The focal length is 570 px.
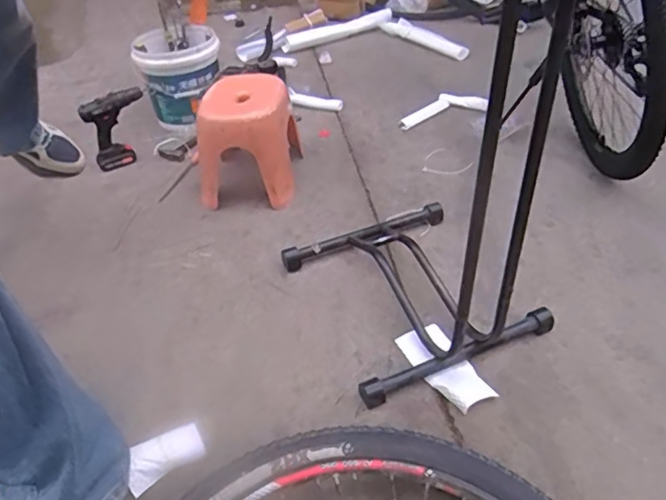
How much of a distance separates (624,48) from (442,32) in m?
0.972

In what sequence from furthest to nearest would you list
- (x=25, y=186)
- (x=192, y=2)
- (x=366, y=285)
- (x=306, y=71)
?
(x=192, y=2) > (x=306, y=71) > (x=25, y=186) > (x=366, y=285)

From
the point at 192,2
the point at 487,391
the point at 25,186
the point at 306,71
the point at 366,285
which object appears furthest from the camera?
the point at 192,2

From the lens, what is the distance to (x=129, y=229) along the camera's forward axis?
55.93 inches

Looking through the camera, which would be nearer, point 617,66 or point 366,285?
point 366,285

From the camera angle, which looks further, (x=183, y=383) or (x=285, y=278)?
(x=285, y=278)

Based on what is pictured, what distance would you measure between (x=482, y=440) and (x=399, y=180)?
0.781m

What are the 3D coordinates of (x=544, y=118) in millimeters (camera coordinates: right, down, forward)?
(261, -162, 698)

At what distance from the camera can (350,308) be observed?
1.155 meters

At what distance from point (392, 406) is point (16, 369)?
573 millimetres

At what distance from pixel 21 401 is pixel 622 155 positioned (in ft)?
4.341

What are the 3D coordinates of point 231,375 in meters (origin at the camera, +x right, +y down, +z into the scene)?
(-0.188, 0.231, 1.042)

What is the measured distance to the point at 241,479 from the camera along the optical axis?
727mm

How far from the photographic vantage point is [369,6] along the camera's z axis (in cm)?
254.2

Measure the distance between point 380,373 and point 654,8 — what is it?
2.700 feet

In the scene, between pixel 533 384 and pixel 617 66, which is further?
pixel 617 66

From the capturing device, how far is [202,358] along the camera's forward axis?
108.4cm

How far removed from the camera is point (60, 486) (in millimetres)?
714

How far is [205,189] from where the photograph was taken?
147.1 cm

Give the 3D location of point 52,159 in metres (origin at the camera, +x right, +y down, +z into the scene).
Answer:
(-0.592, -0.191, 1.195)

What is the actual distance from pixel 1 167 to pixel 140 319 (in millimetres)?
777

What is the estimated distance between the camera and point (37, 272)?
52.11 inches

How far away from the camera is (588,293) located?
3.771 ft
